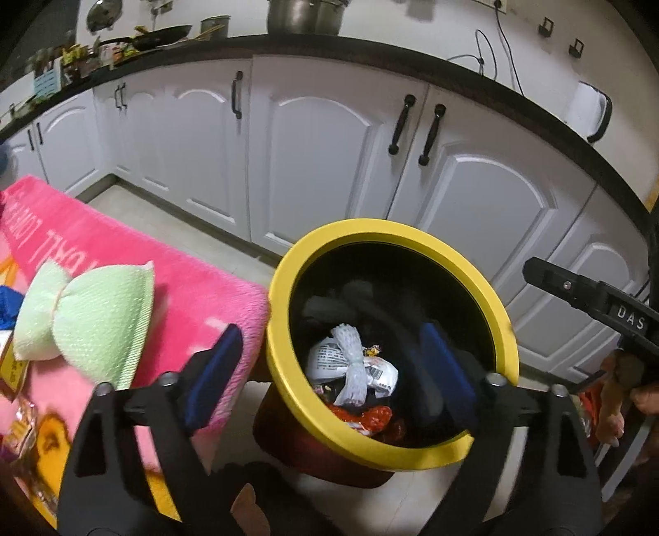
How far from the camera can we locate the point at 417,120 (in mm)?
394

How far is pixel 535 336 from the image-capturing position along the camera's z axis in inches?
21.69

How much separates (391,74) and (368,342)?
0.49 metres

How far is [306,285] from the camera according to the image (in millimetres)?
263

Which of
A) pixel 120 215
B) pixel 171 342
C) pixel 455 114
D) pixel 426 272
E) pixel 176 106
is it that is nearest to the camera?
pixel 171 342

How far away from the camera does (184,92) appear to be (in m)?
0.54

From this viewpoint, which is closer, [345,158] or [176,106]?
[345,158]

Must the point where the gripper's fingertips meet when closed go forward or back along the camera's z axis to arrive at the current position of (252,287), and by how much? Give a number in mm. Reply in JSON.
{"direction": "forward", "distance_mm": 50}

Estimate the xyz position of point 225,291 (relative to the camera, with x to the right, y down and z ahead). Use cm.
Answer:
(-7.2, 2.0, 16.6)

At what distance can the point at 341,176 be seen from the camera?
540mm

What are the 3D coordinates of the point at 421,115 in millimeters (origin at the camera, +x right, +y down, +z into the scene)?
(168, -268, 384)

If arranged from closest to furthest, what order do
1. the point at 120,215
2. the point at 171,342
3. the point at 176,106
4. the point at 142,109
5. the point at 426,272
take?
the point at 171,342 < the point at 426,272 < the point at 176,106 < the point at 142,109 < the point at 120,215

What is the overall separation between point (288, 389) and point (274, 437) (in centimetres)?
28.1

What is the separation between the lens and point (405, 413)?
352 mm

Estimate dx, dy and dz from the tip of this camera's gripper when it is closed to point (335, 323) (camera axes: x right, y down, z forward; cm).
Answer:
(1.1, 6.4, 27.3)

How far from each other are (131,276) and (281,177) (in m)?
0.54

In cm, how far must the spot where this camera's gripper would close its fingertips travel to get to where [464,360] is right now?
7.1

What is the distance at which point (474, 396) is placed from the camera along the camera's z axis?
66 millimetres

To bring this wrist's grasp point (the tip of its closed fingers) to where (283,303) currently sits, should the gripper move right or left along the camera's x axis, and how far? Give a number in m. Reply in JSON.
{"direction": "left", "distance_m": 0.036}

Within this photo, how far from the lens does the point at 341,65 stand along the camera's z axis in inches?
14.81

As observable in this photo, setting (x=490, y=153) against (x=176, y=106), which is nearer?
(x=490, y=153)

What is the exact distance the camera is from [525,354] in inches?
23.92

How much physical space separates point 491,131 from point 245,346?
0.48 meters

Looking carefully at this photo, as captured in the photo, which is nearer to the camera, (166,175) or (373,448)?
(373,448)

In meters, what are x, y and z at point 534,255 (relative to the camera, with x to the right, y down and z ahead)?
(0.458, -0.017, 0.429)

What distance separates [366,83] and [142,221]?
1146mm

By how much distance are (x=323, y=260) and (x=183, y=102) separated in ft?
2.34
